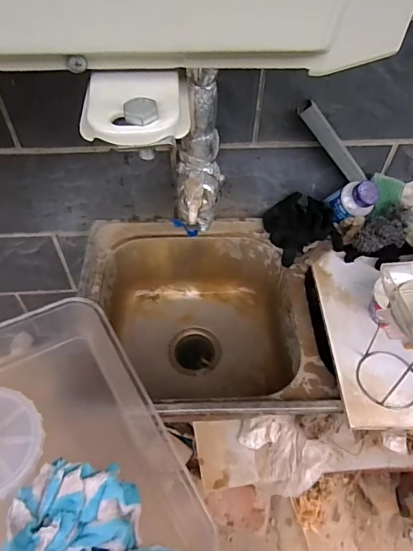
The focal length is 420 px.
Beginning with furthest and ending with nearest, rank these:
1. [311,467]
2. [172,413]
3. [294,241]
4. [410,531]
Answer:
[410,531] > [311,467] > [294,241] > [172,413]

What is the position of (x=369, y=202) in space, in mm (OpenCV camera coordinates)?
(279, -124, 721)

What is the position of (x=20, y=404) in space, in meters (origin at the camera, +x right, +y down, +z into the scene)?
(-0.219, 0.152, 0.497)

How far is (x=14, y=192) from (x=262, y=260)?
0.488m

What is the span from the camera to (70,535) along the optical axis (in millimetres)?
419

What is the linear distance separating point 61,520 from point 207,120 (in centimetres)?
54.8

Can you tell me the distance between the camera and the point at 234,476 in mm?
912

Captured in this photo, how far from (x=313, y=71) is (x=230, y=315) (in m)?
0.704

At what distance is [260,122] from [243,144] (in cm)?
5.0

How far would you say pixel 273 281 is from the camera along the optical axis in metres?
0.843

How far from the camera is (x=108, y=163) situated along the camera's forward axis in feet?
2.428

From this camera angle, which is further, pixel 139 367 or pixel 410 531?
pixel 410 531

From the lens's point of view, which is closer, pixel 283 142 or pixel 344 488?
pixel 283 142

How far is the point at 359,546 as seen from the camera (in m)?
1.081

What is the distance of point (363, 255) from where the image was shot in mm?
769

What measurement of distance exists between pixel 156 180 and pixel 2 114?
0.264 metres

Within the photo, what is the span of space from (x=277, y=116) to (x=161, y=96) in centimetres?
51.0

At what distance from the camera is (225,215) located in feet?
2.794

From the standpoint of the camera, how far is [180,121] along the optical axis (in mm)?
229

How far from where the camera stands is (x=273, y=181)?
801 millimetres

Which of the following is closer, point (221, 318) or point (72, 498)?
point (72, 498)

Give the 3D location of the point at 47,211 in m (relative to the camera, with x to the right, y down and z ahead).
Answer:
(-0.301, -0.121, 0.801)

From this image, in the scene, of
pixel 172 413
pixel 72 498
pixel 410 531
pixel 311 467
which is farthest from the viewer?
pixel 410 531
